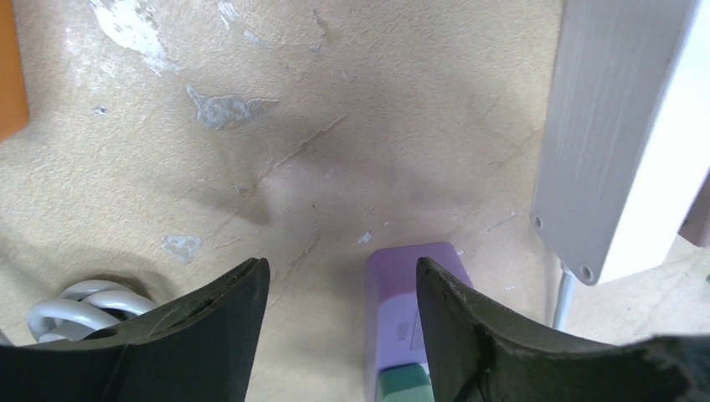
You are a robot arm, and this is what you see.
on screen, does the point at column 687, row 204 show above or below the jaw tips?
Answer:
The point at column 687, row 204 appears above the jaw tips in the photo.
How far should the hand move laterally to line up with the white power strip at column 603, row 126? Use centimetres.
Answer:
Approximately 9.4 centimetres right.
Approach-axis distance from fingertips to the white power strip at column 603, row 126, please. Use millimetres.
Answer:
The white power strip at column 603, row 126 is 24 millimetres ahead.
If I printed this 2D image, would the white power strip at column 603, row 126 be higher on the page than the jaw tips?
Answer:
Yes.
